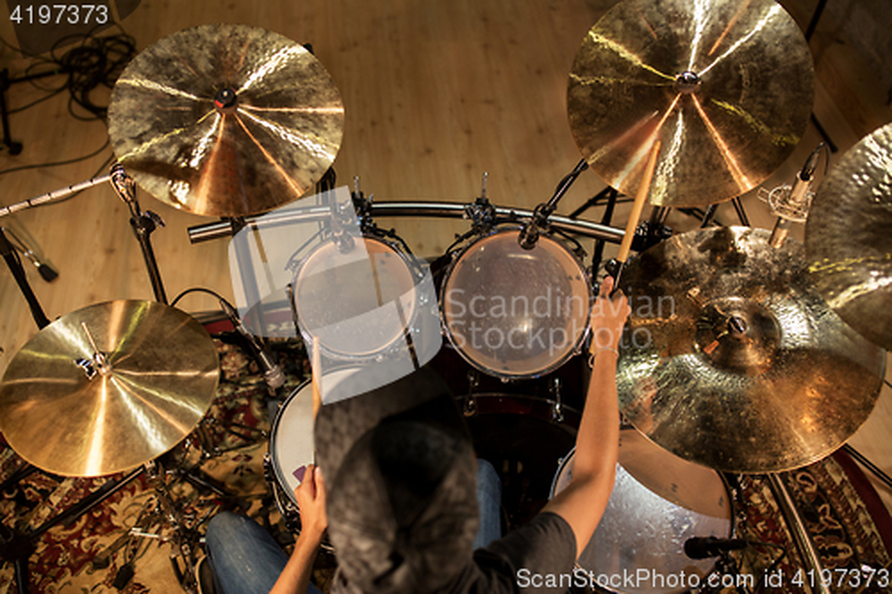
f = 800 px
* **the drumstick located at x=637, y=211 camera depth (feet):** 4.9
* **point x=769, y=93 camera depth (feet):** 5.9
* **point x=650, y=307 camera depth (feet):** 5.6
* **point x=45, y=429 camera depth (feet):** 5.4
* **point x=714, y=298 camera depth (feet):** 5.6
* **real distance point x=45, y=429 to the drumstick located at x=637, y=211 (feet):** 4.2
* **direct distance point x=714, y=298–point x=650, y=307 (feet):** 0.5
